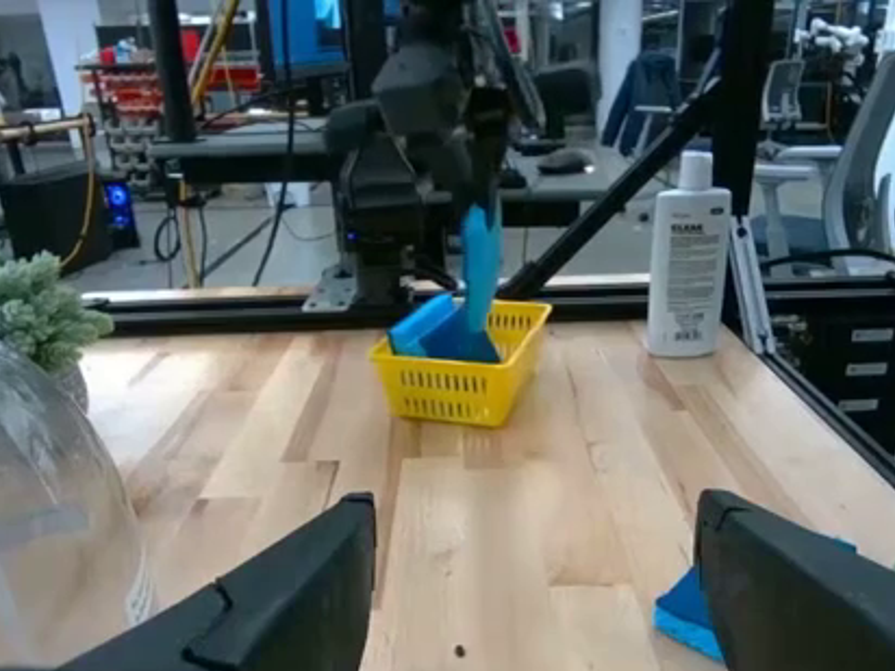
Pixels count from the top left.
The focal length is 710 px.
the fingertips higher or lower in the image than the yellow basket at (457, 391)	lower
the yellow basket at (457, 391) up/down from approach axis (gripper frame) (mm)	125 down
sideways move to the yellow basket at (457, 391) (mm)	26 left
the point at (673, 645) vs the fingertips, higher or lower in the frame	lower
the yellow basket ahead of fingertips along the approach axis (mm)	411
